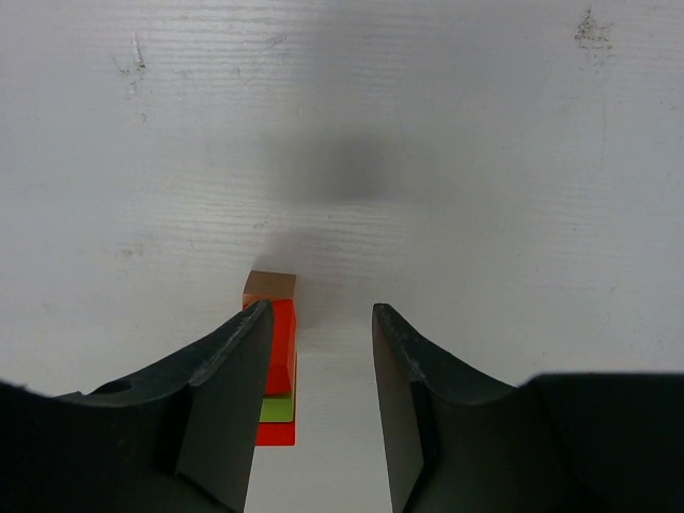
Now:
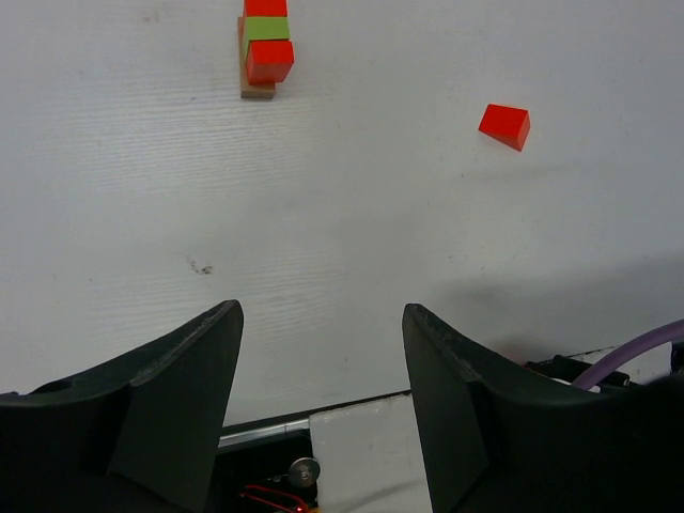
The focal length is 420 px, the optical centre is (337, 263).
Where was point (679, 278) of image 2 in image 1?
out of view
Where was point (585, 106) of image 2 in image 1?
out of view
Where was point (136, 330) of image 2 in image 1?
out of view
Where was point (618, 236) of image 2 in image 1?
out of view
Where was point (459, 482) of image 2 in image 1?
on the gripper
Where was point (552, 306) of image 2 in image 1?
out of view
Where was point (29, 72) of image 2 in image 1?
out of view
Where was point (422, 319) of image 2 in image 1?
on the gripper
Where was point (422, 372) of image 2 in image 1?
on the gripper
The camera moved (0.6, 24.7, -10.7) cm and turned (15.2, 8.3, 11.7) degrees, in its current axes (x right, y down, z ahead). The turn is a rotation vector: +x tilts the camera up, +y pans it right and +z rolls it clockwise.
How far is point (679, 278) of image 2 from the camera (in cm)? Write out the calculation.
Same point in image 1: out of view, so can't triangulate
Estimated depth ≈ 44.7 cm
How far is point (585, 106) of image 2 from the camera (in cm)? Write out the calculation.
Same point in image 1: out of view, so can't triangulate
Estimated depth ≈ 38.7 cm
